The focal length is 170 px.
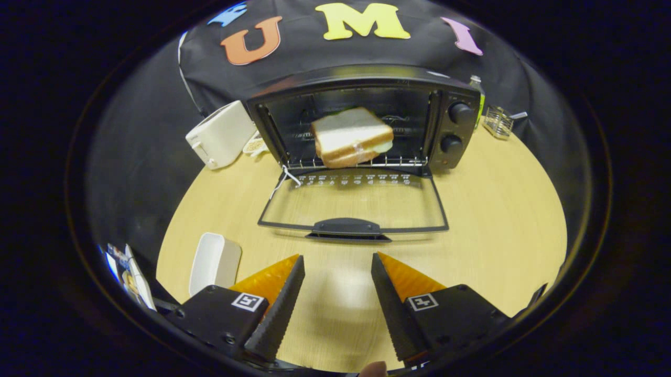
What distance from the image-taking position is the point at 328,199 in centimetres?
28.9

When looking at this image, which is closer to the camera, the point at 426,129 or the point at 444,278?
the point at 444,278

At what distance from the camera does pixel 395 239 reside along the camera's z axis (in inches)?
8.77

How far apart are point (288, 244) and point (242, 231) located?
0.347 feet

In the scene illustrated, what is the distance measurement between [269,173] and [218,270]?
0.26 metres

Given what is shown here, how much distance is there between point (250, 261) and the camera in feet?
0.74

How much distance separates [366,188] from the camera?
0.29 m

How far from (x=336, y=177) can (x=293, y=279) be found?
0.791 ft

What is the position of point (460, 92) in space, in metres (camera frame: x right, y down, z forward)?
(0.157, -0.148, 0.137)

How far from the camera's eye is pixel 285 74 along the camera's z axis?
49.3 centimetres

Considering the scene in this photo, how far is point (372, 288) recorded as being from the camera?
0.18 m

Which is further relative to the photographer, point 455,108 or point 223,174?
point 223,174

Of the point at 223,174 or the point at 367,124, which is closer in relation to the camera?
the point at 367,124

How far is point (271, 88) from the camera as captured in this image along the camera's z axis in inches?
7.94

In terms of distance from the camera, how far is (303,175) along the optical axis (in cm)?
31.5

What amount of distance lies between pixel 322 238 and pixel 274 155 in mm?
188

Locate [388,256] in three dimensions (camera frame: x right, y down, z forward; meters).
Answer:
(0.043, 0.068, 0.137)

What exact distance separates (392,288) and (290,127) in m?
0.32

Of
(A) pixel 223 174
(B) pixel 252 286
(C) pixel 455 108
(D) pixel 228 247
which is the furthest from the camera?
(A) pixel 223 174

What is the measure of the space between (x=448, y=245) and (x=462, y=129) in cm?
19.6

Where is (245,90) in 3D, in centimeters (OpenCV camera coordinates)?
(-41.9, -51.0, 52.1)

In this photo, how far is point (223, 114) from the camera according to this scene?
329mm

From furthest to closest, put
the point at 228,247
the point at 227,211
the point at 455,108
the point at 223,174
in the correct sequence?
1. the point at 223,174
2. the point at 227,211
3. the point at 228,247
4. the point at 455,108
